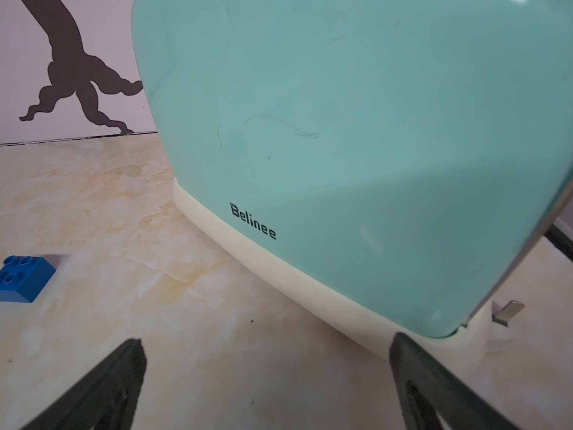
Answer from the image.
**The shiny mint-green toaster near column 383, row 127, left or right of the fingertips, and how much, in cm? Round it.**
4 to the right

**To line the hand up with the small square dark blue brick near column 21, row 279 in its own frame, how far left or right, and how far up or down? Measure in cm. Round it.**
21 to the left, then 6 down

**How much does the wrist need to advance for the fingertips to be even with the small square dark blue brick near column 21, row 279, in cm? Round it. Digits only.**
10

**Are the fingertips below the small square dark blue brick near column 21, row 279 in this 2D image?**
yes

